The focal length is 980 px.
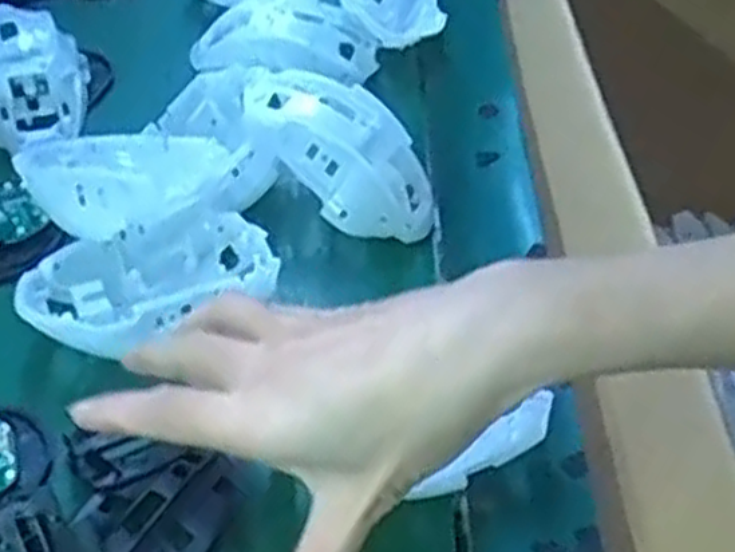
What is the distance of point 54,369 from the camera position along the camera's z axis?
1.424 ft

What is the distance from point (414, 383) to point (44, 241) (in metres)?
0.261

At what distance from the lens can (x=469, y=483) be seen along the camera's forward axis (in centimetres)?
39.1

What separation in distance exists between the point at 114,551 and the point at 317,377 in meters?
0.115

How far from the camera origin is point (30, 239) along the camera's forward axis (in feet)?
1.586

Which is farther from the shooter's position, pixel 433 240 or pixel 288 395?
pixel 433 240

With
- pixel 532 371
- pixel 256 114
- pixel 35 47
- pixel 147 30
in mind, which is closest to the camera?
pixel 532 371

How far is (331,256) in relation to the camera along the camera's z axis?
0.488 meters

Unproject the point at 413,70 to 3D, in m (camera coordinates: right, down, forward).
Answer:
(0.027, -0.121, 0.580)

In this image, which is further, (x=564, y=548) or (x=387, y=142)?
(x=387, y=142)

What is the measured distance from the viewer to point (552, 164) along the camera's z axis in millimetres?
533

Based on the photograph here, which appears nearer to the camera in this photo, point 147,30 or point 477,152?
point 477,152

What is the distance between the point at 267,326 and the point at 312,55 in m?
0.267

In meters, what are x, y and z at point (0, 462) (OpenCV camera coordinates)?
(-0.148, 0.075, 0.393)

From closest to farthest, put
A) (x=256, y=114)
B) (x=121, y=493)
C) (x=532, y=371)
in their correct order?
1. (x=532, y=371)
2. (x=121, y=493)
3. (x=256, y=114)

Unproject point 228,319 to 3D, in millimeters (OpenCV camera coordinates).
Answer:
(-51, 16, 357)

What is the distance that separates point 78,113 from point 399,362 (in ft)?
1.067

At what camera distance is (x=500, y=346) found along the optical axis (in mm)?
287

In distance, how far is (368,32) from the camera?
0.591 metres

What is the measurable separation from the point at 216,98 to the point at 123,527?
0.245 metres

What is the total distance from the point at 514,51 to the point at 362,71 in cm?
9.8

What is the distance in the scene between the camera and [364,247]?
48.9 centimetres

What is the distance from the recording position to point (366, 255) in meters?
0.490
